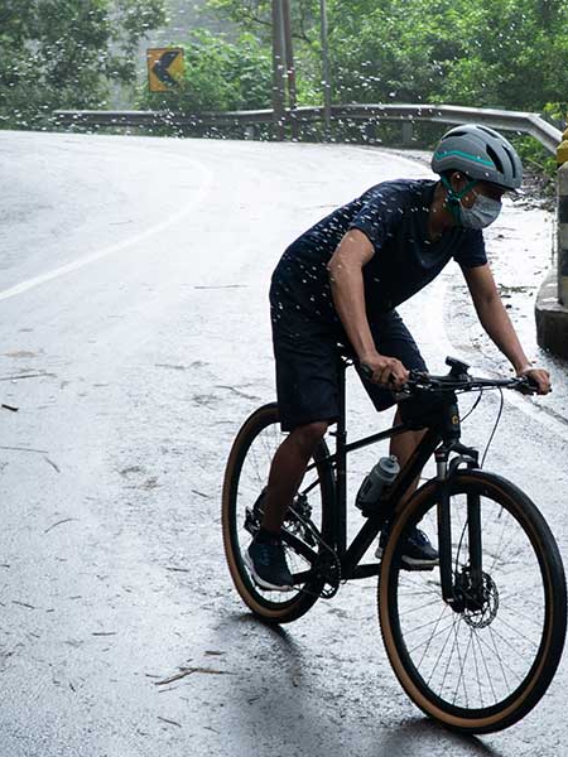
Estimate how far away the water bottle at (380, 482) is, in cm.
471.9
